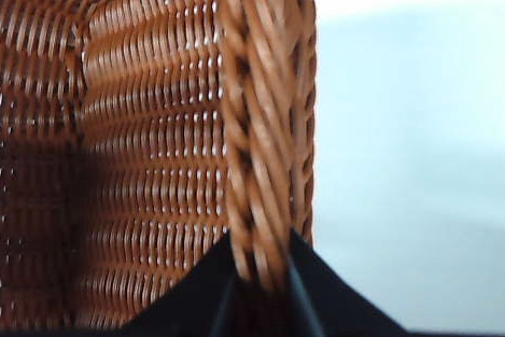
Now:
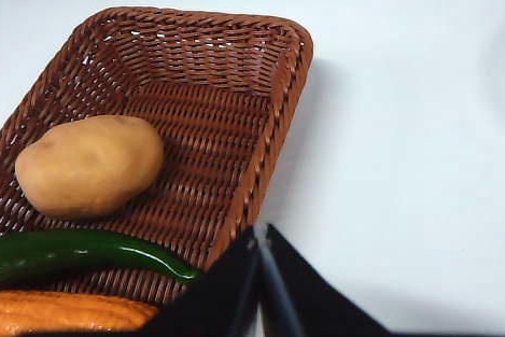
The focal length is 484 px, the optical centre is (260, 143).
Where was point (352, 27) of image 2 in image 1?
out of view
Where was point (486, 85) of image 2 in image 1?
out of view
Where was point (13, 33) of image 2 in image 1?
hidden
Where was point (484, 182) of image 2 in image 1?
out of view
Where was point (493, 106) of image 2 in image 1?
out of view
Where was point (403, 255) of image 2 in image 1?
out of view
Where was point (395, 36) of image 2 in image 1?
out of view
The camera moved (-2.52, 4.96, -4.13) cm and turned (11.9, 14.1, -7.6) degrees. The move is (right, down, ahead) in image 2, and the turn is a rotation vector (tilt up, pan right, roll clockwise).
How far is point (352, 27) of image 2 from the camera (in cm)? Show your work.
Same point in image 1: out of view, so can't triangulate
Estimated depth ≈ 44.1 cm
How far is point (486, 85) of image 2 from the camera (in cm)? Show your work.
Same point in image 1: out of view, so can't triangulate
Estimated depth ≈ 37.6 cm
